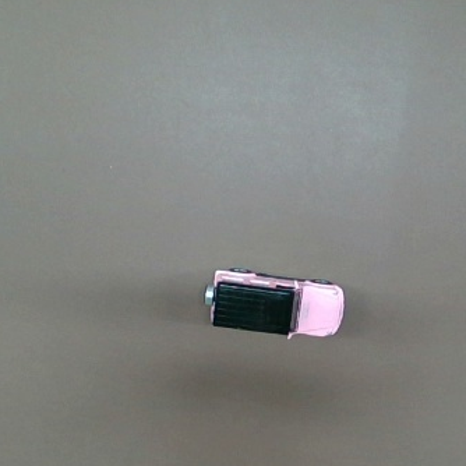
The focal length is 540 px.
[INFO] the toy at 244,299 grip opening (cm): 5
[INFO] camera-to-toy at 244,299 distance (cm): 48
